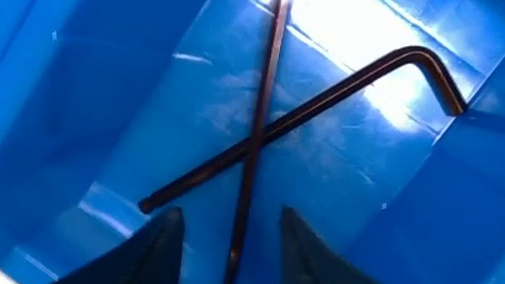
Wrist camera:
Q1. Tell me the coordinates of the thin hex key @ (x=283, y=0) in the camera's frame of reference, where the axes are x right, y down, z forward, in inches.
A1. 0.6, -2.9, 8.7

